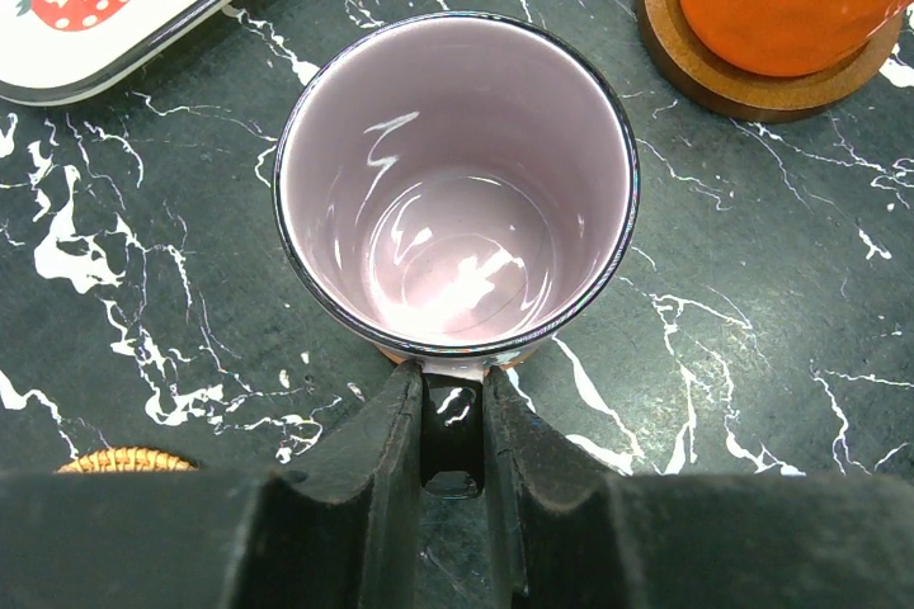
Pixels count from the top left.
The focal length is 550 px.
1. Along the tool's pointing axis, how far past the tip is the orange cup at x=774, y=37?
around 12.3 cm
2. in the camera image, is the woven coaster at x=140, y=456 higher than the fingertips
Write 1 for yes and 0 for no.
0
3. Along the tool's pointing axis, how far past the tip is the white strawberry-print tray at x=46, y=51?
around 15.5 cm
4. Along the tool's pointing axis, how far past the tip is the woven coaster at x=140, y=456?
around 0.8 cm
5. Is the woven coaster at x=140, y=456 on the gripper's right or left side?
left
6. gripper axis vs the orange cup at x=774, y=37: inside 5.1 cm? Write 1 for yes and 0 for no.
0
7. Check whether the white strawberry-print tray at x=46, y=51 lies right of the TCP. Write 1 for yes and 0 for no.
0
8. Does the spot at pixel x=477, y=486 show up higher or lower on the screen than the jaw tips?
lower
